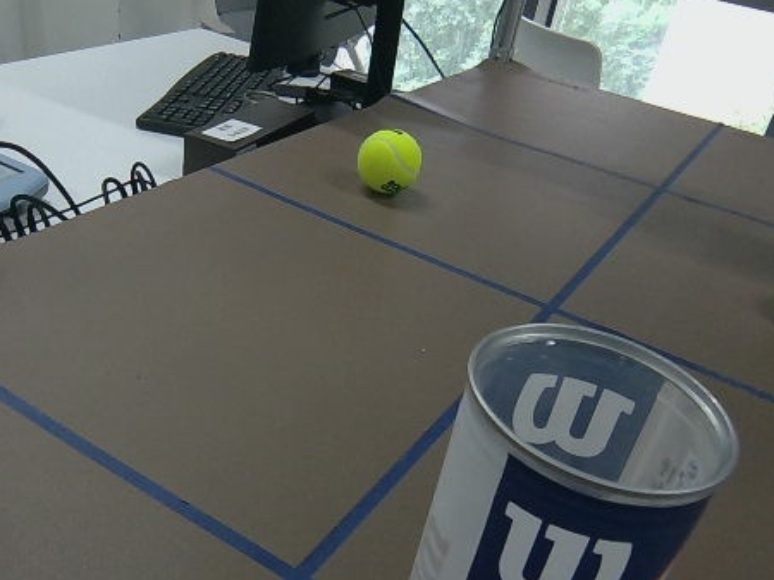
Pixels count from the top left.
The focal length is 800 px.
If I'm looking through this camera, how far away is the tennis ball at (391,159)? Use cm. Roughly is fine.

Looking through the camera, the tennis ball at (391,159) is about 83 centimeters away.

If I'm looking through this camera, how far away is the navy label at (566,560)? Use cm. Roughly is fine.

Looking through the camera, the navy label at (566,560) is about 22 centimeters away.

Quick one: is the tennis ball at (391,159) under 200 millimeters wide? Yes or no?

yes

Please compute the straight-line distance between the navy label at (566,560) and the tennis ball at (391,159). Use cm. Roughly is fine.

The vector from the navy label at (566,560) to the tennis ball at (391,159) has a length of 67 centimeters.

